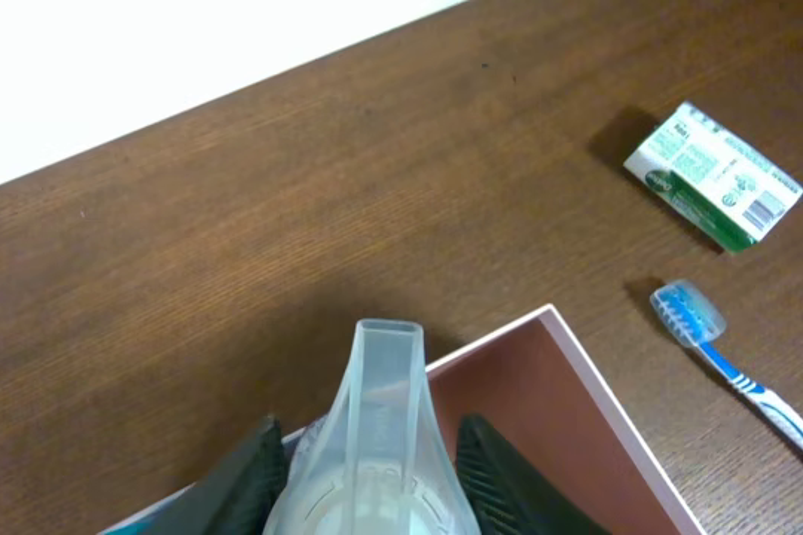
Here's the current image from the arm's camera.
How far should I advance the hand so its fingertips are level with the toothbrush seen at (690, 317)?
Only counting the approach direction, the toothbrush seen at (690, 317) is forward of the fingertip plane by 6.2 inches.
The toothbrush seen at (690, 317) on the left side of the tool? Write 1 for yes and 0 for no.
0
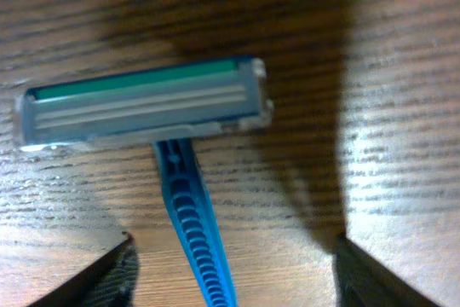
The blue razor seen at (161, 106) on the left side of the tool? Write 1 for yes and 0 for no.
1
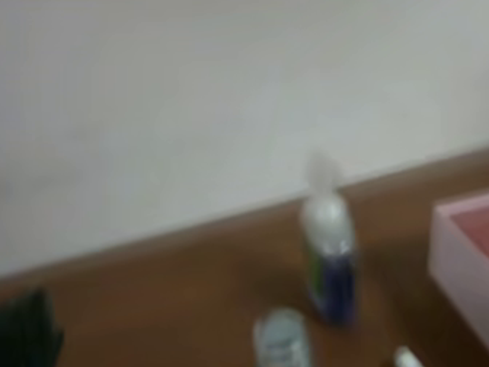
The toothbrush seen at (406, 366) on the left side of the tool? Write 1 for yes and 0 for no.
0
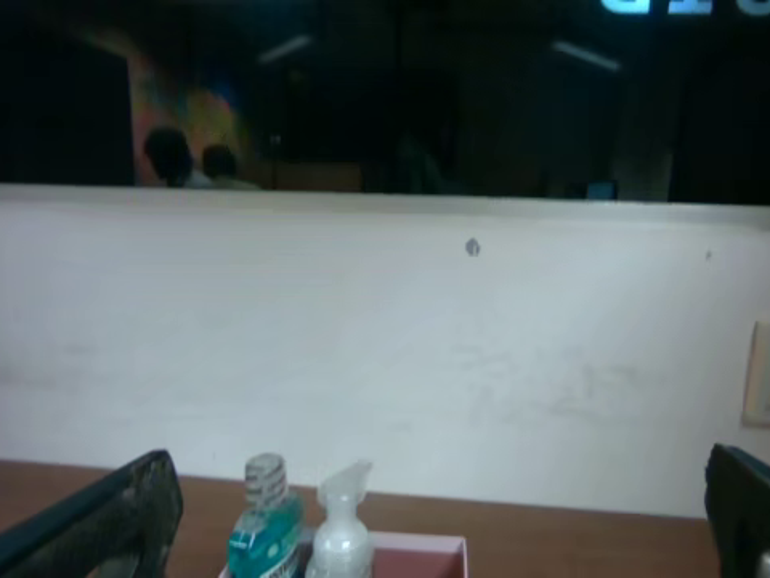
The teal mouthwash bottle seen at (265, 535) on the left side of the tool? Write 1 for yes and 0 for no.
1
